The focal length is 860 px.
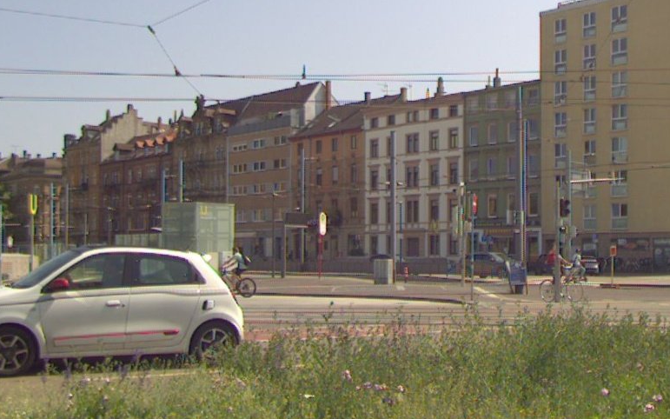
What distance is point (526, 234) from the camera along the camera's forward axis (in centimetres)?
7895

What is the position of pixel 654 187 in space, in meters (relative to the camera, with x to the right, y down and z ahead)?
(26.27, -1.74, 68.78)

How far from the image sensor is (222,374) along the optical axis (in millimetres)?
7392

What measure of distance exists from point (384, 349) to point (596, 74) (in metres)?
70.4

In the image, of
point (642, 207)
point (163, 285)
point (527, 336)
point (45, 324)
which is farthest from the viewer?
point (642, 207)

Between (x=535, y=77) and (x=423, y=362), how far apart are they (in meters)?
74.1

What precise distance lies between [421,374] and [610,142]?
6905 centimetres

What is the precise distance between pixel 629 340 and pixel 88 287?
21.1 feet

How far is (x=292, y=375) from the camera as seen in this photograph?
7.77 metres

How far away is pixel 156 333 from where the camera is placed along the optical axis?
1096 cm

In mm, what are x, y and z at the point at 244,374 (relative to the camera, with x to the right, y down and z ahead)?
(-764, 1352, 7342)

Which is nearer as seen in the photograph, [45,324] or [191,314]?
[45,324]

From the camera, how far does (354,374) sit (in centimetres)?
709

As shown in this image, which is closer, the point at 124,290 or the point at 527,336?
the point at 527,336

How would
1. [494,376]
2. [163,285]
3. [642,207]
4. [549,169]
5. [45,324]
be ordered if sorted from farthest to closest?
[549,169] → [642,207] → [163,285] → [45,324] → [494,376]

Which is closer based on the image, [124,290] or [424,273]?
[124,290]

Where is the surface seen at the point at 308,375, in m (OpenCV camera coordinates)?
(-0.22, 1.41, 7.57)

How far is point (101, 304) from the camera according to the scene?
10693 millimetres

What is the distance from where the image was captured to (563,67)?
75.6 meters

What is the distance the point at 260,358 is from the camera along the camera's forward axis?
7.55 m

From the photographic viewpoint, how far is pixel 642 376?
6.67 metres

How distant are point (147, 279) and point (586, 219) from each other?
6722 centimetres

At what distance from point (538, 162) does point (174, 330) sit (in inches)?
2741
